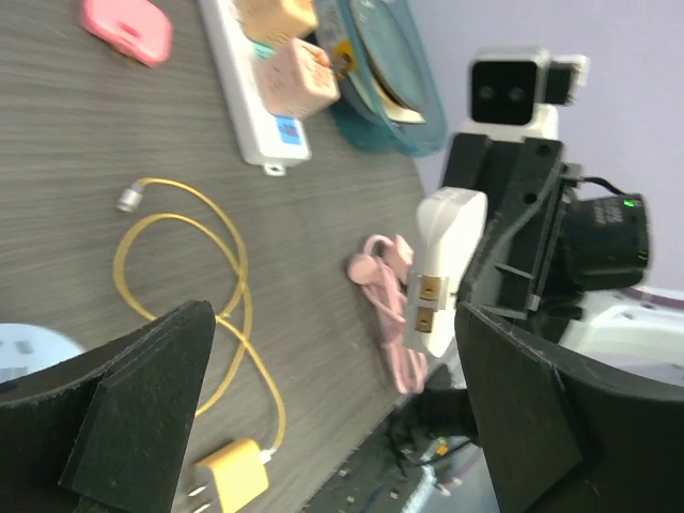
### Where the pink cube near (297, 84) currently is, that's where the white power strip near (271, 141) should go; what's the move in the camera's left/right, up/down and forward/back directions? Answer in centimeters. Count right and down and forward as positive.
(2.9, -4.9, -2.3)

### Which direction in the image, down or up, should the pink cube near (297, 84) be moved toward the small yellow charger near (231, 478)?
down

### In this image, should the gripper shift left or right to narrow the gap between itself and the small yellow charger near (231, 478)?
left

